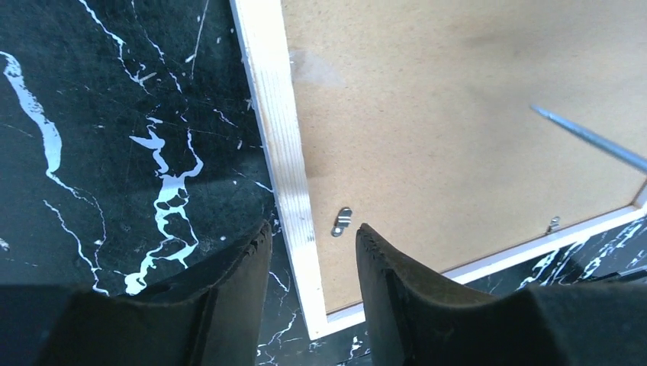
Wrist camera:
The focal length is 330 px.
How far should the hand move laterally to line up with the small metal clip located at (342, 221)? [millimetres]
17 to the right

Distance of the small metal clip located at (342, 221) from the lens? [millimetres] Number only.
194

